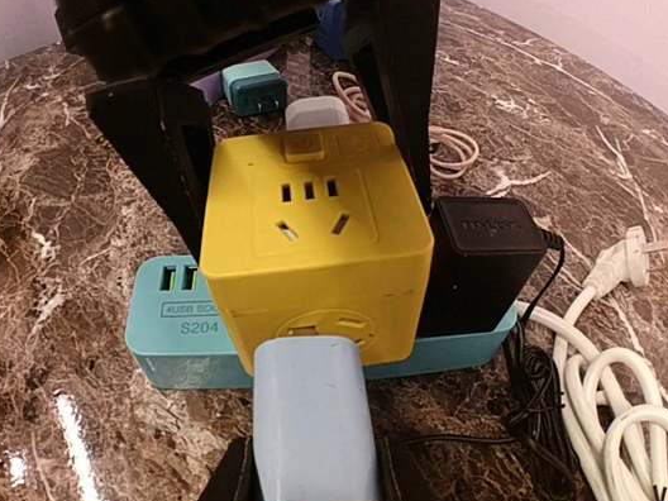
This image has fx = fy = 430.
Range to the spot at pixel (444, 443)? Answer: Looking through the camera, the spot at pixel (444, 443) is about 6 inches away.
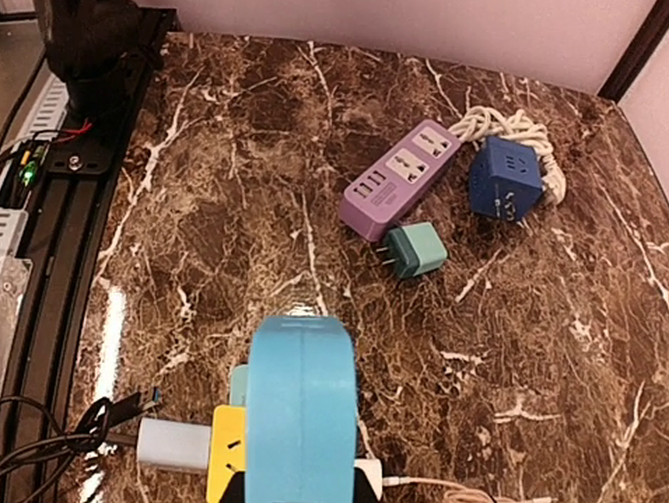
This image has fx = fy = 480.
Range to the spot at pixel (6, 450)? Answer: Looking through the camera, the spot at pixel (6, 450) is about 11 inches away.
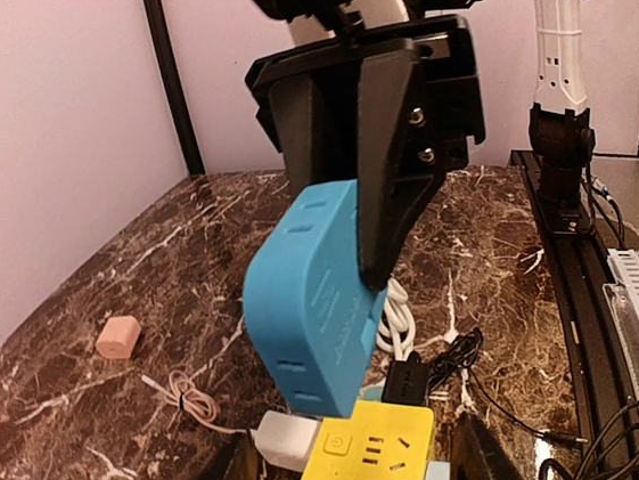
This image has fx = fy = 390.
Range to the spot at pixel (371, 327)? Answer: Looking through the camera, the spot at pixel (371, 327) is about 5 inches away.
